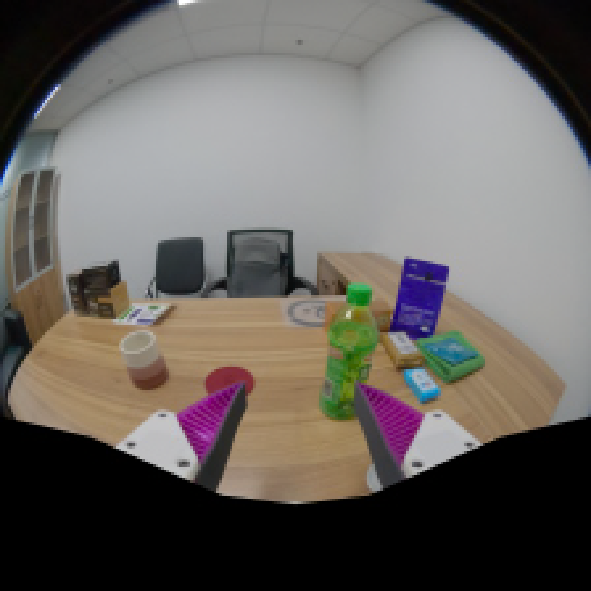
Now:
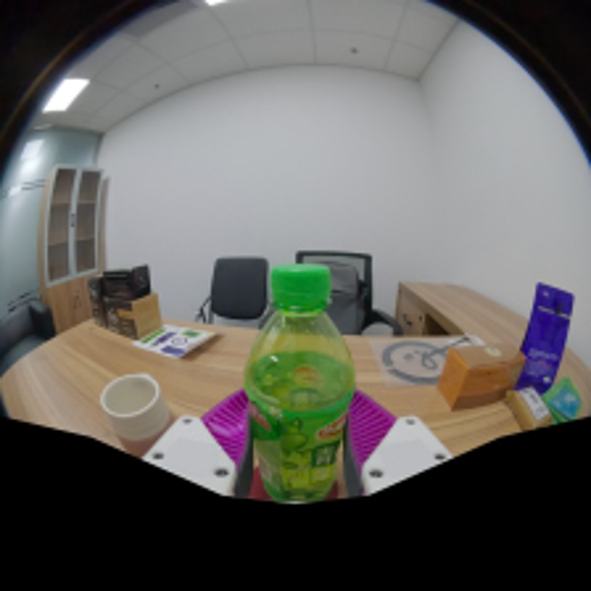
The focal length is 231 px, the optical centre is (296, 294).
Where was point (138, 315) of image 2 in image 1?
[114, 299]
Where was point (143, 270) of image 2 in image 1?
[115, 264]
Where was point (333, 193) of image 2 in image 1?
[261, 175]
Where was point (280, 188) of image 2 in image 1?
[214, 173]
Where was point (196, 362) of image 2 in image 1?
[162, 326]
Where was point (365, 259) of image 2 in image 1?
[287, 234]
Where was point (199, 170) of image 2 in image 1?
[141, 159]
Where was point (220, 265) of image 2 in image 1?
[162, 247]
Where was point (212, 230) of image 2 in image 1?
[153, 215]
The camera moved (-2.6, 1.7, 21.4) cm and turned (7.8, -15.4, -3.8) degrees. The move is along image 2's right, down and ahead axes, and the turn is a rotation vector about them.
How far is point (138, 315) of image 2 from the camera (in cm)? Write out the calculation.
Match in image 1: (114, 299)
Lens distortion: too large to triangulate
Depth ≈ 43.5 cm
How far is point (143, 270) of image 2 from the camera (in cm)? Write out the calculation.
Match in image 1: (115, 264)
Lens distortion: too large to triangulate
Depth ≈ 44.5 cm
